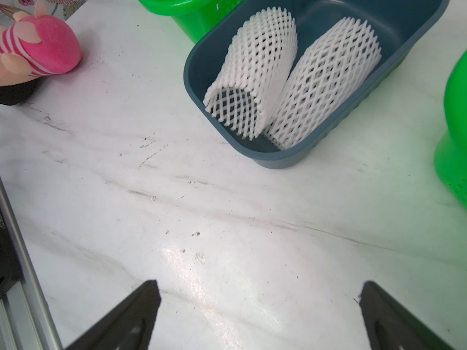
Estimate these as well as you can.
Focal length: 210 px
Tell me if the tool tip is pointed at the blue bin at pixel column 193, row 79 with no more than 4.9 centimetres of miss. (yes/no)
no
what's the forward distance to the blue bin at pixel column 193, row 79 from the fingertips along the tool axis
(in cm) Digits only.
18.1
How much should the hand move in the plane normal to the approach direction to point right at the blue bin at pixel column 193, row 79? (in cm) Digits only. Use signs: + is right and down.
(-7.3, -7.6)
